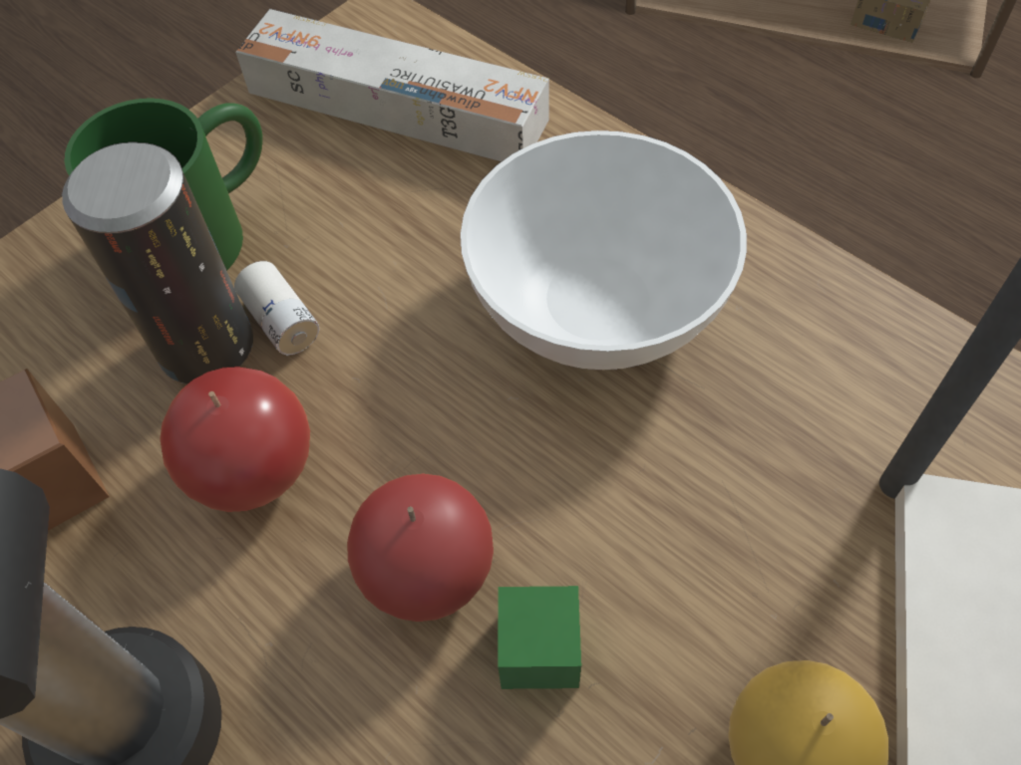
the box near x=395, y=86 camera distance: 0.61 metres
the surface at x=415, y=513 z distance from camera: 0.43 metres
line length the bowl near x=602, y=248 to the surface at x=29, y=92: 1.83 metres
